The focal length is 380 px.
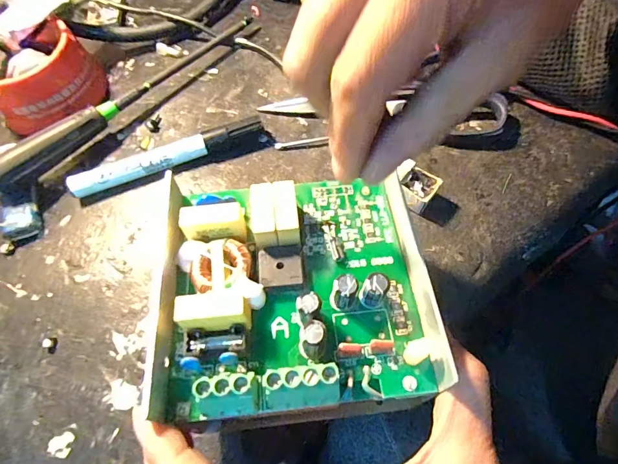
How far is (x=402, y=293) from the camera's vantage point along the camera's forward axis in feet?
0.556

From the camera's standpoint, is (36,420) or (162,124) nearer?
(36,420)

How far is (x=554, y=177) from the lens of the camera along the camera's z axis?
263 mm

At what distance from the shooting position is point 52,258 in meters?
0.252

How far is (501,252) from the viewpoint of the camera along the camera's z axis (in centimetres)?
24.5

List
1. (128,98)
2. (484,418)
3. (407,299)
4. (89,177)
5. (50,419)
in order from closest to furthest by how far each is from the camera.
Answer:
(484,418)
(407,299)
(50,419)
(89,177)
(128,98)

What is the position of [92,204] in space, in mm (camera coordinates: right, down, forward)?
(-153, -19, 270)

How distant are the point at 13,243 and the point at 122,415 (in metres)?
0.142

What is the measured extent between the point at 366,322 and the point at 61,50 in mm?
295

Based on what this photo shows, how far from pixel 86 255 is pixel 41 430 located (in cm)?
10.2

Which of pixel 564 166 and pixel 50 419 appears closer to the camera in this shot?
pixel 50 419

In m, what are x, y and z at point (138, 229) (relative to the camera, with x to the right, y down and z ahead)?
(-0.115, -0.002, 0.258)

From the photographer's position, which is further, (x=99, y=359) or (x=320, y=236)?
(x=99, y=359)

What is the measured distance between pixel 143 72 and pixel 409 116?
0.935 feet

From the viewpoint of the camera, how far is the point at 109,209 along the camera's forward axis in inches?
10.49

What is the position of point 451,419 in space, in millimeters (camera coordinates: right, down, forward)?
(52, 69, 141)

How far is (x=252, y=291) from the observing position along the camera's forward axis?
16.1 cm

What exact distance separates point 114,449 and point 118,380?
34 millimetres

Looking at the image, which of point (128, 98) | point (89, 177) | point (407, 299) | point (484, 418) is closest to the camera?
point (484, 418)

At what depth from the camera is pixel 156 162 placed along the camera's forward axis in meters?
0.269

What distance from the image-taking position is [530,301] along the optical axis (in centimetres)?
37.5

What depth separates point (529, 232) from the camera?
0.250 meters

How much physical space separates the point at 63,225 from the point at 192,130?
11.4 cm
